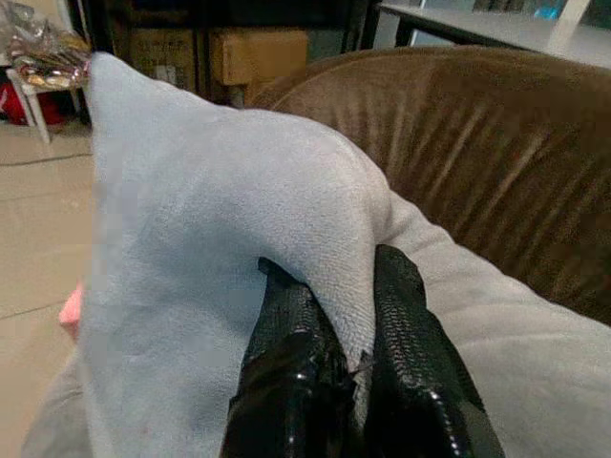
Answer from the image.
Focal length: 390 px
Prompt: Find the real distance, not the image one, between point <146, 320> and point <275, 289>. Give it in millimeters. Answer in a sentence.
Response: From point <146, 320> to point <275, 289> it is 63 millimeters.

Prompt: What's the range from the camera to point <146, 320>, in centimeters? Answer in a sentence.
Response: Seen from the camera, point <146, 320> lies at a depth of 11.6 centimeters.

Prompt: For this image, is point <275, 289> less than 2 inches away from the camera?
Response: no

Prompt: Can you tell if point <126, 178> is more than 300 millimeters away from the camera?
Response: no

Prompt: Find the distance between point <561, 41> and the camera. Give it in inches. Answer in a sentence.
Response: Measured from the camera, point <561, 41> is 34.2 inches away.

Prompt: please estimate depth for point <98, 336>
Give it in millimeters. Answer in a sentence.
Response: In camera coordinates, point <98, 336> has a depth of 123 millimeters.

